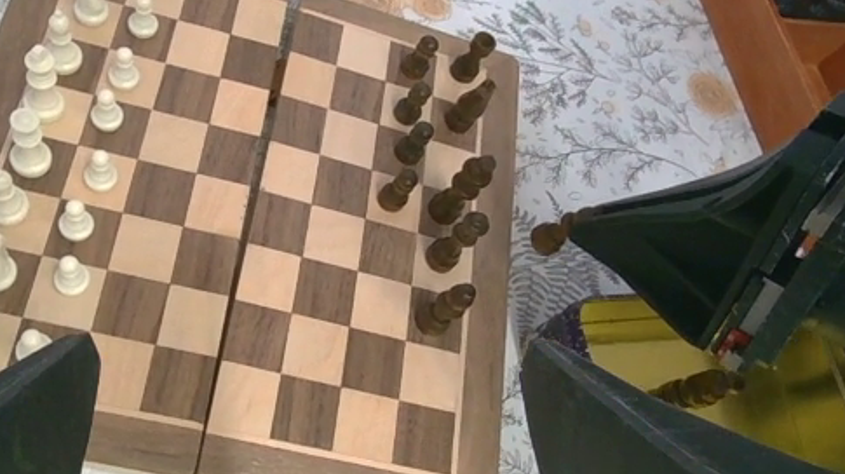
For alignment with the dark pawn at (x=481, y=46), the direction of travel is right.
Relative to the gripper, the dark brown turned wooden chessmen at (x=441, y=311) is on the right.
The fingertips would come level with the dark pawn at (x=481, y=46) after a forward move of 28.8 cm.
